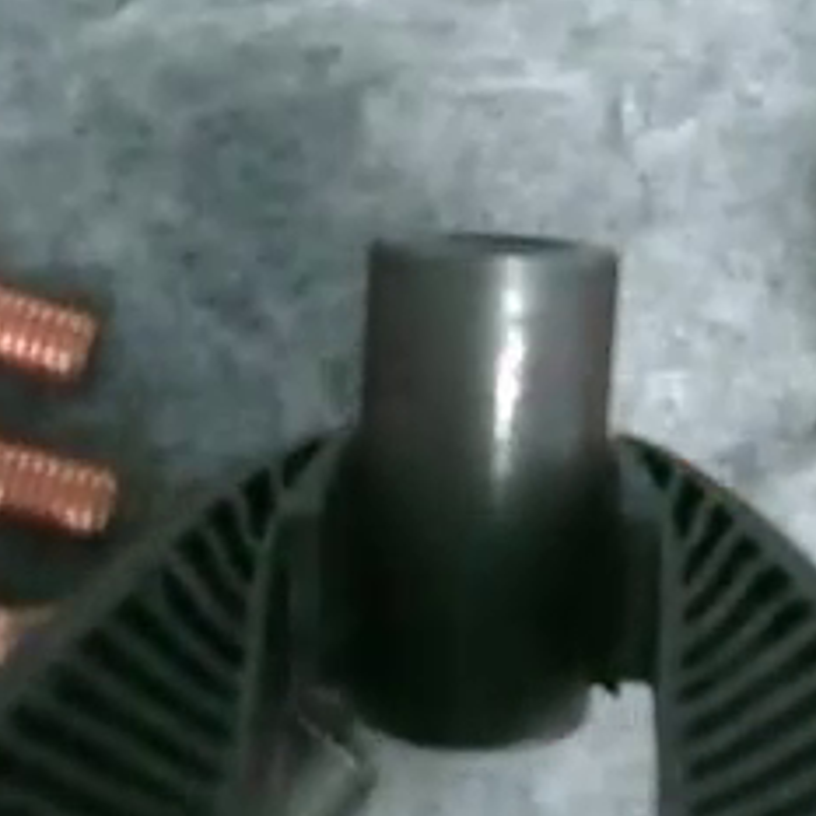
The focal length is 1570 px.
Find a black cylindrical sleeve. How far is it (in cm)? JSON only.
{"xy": [492, 390], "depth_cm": 11.5}
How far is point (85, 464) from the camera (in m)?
0.155
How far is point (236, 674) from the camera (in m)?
0.098
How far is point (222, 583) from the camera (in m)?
0.106
